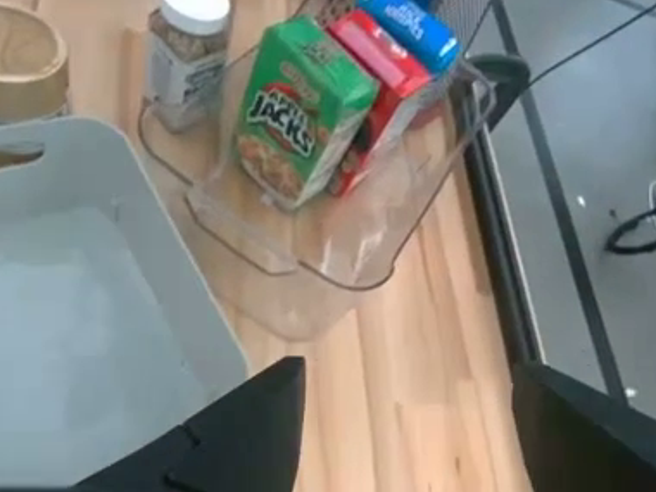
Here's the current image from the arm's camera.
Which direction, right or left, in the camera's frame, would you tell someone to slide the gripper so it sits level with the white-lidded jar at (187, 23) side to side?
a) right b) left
b

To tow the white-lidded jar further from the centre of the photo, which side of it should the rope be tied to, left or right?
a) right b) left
b

